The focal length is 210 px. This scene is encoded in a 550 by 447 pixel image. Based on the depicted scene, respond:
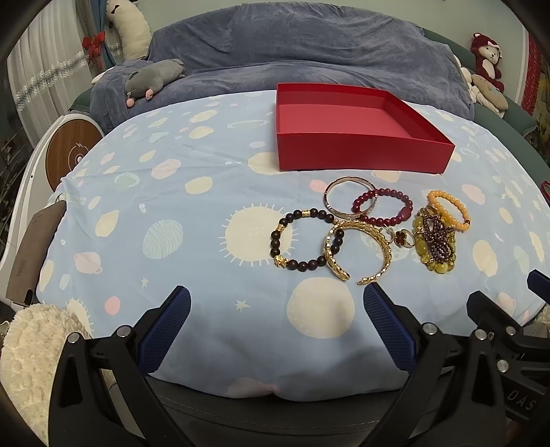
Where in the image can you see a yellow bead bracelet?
[461, 220]

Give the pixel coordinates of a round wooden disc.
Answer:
(69, 151)

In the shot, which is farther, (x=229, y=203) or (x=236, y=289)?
(x=229, y=203)

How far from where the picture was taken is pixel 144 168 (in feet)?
0.92

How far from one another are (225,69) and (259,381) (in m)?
1.40

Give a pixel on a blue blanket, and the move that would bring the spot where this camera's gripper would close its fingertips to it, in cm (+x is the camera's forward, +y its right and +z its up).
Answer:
[292, 45], offset (80.2, 10.5, 110.3)

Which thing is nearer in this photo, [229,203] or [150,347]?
[150,347]

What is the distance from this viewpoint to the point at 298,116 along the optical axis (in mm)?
344

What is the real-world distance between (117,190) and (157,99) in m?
0.89

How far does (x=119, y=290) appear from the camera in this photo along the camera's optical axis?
152 mm

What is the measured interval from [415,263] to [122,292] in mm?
266

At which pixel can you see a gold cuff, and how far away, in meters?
(385,244), 0.166 meters

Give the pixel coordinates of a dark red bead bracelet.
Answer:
[388, 220]

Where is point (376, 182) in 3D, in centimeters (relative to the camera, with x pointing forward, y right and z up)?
(22.2, 11.6, 4.7)

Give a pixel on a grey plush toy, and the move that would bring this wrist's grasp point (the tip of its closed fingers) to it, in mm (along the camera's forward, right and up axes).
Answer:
(155,77), offset (667, -644, 815)

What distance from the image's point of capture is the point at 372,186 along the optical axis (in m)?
0.21

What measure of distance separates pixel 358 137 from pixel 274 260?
156mm

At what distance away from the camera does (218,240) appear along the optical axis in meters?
0.18

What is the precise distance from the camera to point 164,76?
845 mm

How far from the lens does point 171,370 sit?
0.11 meters

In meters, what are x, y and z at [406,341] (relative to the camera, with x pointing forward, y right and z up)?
(0.061, 0.050, -0.045)

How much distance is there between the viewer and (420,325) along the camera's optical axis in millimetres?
65

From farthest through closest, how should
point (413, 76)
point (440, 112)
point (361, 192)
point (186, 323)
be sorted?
1. point (413, 76)
2. point (440, 112)
3. point (361, 192)
4. point (186, 323)
